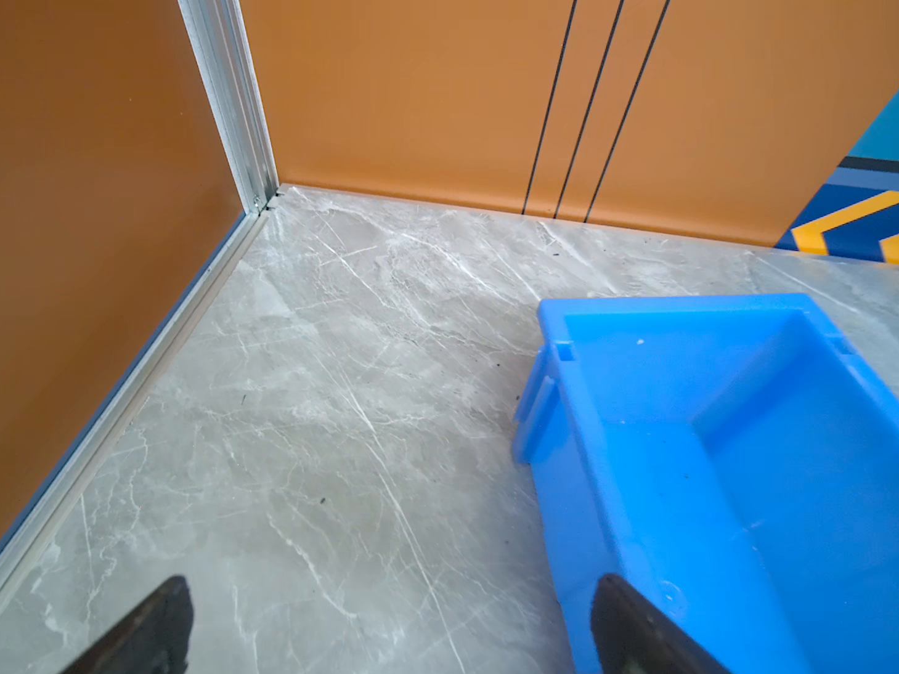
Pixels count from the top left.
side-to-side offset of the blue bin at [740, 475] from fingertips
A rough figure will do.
Right 9 in
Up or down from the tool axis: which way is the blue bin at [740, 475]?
Down
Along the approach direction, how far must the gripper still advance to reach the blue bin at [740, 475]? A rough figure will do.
6 in
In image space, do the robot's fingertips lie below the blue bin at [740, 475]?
Yes
